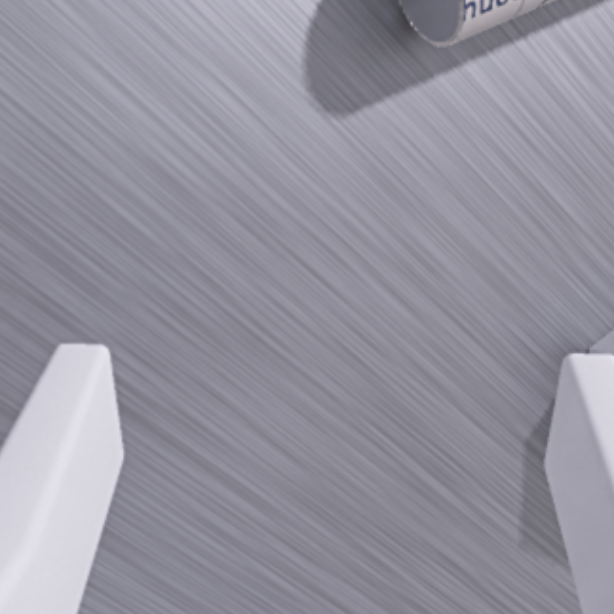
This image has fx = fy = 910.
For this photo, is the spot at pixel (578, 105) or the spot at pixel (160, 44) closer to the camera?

the spot at pixel (160, 44)

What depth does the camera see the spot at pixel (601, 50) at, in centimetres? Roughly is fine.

around 18 centimeters

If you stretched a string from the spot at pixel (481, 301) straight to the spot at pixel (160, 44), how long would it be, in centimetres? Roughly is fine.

around 8 centimeters

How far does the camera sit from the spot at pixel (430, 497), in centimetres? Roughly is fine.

around 18 centimeters

